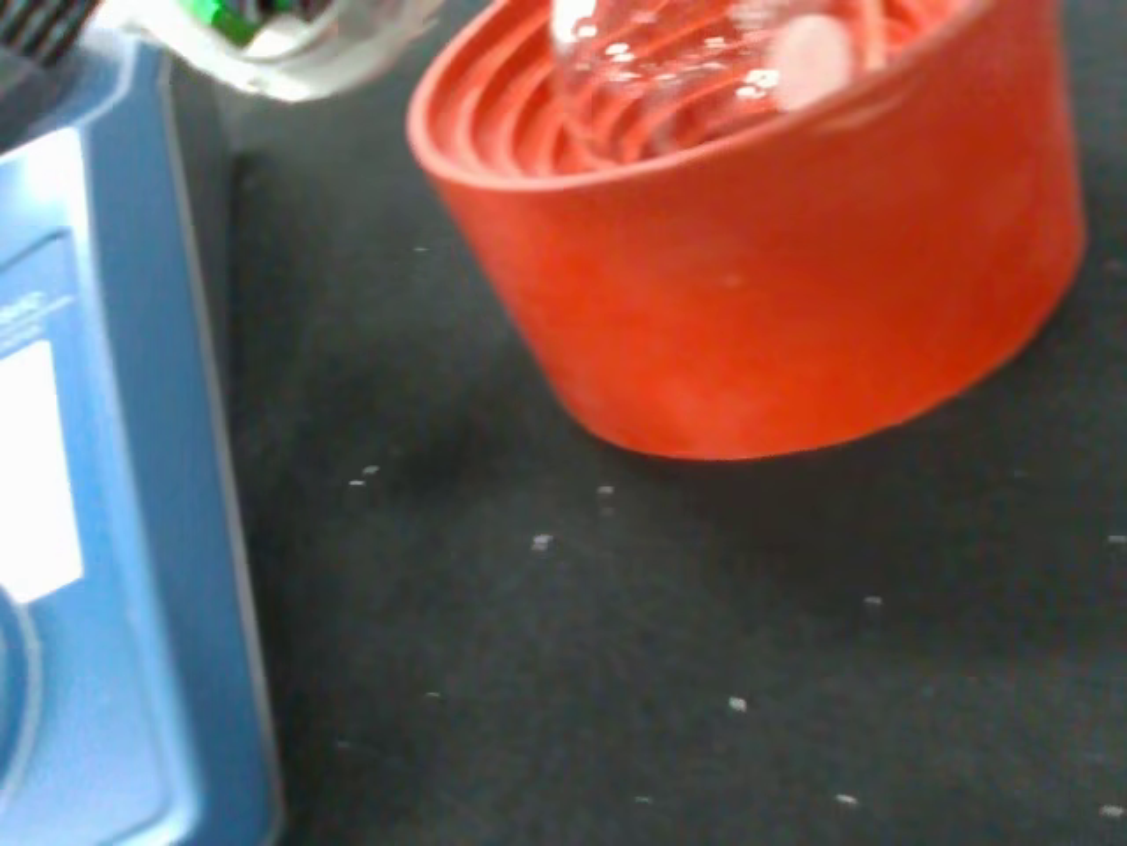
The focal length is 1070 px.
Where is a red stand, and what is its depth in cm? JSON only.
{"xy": [775, 247], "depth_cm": 13.2}
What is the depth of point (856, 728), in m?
0.121
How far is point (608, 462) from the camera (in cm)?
16.8
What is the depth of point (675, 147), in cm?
15.3
